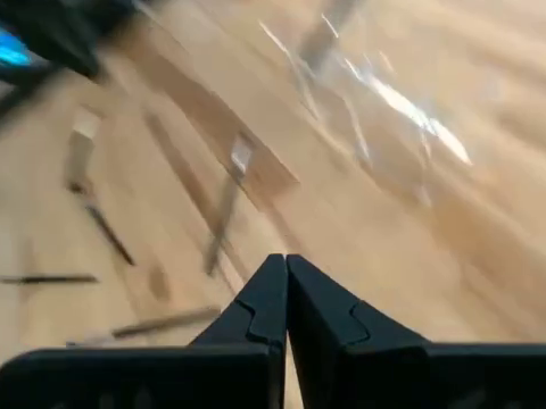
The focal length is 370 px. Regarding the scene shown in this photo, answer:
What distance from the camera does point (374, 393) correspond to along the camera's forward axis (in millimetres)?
49

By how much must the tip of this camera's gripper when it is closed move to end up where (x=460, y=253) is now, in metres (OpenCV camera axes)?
(0.117, 0.014, 0.137)

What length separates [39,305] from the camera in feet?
1.167

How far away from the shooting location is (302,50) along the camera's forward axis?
38.9 cm

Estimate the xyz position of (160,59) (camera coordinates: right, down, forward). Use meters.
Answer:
(-0.147, -0.190, 0.477)

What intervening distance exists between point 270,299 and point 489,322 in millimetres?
204

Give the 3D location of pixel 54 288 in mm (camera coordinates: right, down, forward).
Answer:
(-221, 84, 359)

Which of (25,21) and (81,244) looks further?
(81,244)

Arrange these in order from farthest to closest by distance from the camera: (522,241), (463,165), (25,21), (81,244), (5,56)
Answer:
(5,56)
(81,244)
(25,21)
(463,165)
(522,241)

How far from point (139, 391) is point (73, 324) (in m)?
0.354

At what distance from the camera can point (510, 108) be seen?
0.922 feet

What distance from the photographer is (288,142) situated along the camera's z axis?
339 mm

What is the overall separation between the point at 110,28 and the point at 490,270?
0.590m

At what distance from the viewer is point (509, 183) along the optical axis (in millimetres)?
257

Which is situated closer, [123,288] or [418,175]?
[418,175]

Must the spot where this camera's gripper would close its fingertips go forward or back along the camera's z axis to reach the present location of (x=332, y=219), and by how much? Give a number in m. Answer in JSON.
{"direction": "forward", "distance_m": 0.180}

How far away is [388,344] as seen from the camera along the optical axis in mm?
60

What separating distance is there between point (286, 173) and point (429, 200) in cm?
11.7

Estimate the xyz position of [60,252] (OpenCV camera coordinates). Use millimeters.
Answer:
(-225, 51, 379)

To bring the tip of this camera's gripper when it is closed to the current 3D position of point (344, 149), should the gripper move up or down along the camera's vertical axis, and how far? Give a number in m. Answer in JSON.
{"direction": "up", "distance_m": 0.065}

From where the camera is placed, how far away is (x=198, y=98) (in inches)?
16.28

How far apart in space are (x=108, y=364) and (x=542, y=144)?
1.009 ft

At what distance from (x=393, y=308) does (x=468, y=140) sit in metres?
0.138

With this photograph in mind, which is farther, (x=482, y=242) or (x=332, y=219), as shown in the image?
(x=332, y=219)

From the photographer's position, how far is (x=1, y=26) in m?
0.304

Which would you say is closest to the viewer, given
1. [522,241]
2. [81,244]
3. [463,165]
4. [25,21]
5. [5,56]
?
[522,241]

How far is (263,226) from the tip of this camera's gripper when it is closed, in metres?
0.199
